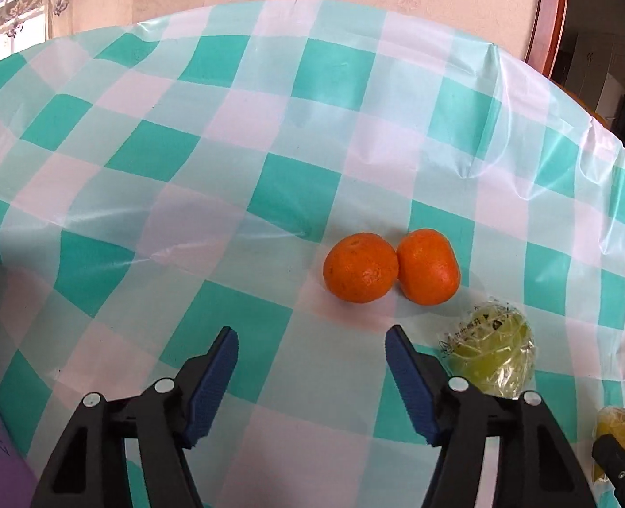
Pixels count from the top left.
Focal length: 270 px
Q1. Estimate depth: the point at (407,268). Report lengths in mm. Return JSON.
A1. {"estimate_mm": 146}

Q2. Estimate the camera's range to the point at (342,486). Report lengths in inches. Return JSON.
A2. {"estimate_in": 3.4}

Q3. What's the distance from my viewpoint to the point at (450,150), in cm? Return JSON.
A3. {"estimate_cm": 19.0}

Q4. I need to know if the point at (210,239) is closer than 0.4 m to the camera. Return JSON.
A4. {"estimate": true}

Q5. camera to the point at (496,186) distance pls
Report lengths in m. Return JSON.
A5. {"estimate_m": 0.190}

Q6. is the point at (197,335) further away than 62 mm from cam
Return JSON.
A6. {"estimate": true}

